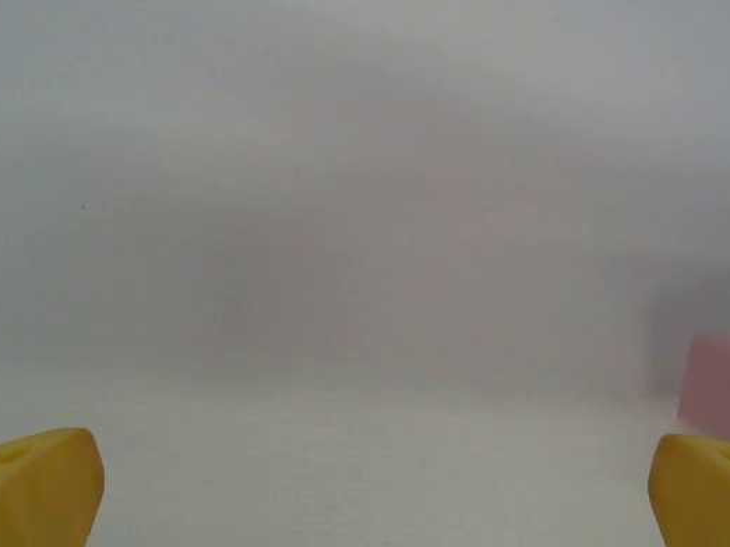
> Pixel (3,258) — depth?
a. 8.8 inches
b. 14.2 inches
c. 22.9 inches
a.
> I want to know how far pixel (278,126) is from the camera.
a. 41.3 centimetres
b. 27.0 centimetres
b.
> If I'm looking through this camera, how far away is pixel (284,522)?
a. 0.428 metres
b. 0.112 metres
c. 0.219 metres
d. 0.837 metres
c.
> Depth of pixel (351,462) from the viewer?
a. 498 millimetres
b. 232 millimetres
b.
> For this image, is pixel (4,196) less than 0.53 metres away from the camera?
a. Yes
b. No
a.
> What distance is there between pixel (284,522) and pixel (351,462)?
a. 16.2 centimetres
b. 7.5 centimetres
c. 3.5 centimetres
c.
